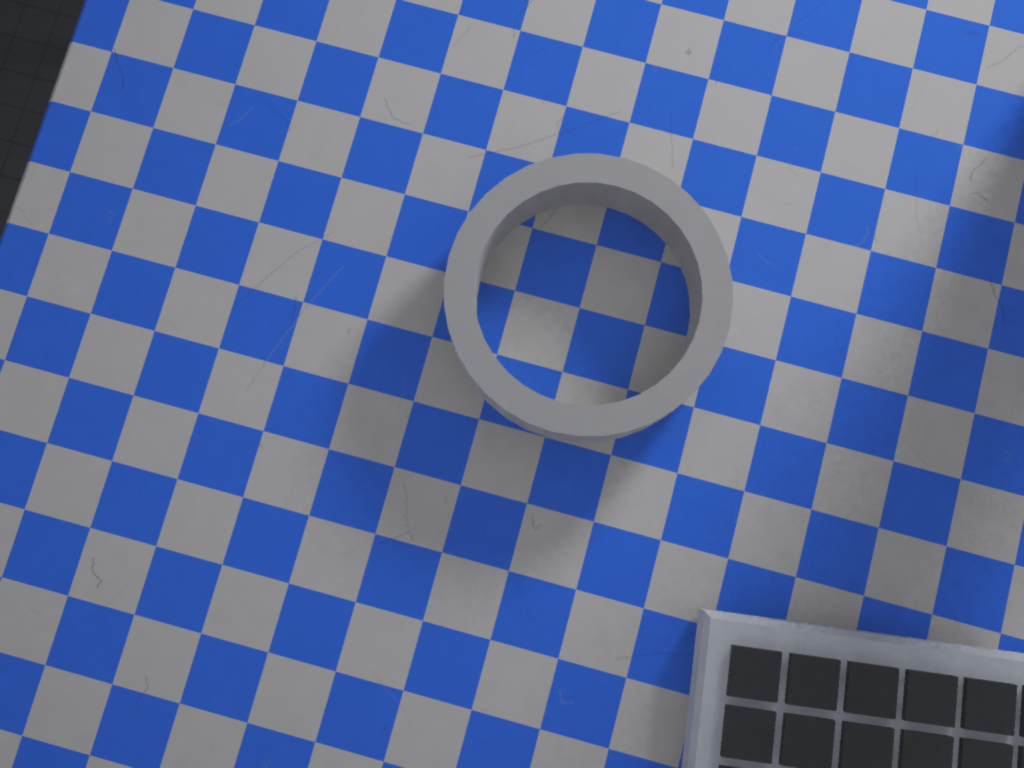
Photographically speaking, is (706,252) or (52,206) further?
(52,206)

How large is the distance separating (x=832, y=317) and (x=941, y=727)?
14.1 cm

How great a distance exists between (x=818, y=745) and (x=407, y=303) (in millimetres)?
201

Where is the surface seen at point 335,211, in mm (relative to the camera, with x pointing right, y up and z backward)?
(-64, 62, -368)

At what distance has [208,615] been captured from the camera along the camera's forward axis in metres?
0.35

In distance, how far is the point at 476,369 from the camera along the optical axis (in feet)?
1.10

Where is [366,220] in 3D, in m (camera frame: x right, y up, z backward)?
(-0.052, 0.059, -0.368)

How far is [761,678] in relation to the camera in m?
0.33

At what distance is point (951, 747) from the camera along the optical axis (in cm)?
32.6

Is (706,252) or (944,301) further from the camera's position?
(944,301)

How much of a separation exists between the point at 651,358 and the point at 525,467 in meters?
0.06

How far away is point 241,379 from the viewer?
0.36 metres

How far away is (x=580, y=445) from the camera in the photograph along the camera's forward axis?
0.36 metres

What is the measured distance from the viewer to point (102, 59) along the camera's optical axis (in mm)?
376

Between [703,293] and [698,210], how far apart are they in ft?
0.09

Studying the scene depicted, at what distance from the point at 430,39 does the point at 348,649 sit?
0.726 ft

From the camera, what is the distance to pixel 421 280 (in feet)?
1.20

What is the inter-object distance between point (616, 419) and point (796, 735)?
11.6cm

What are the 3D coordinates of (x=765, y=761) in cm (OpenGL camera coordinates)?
(8.1, -12.0, -32.5)

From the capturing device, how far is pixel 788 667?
0.33 metres
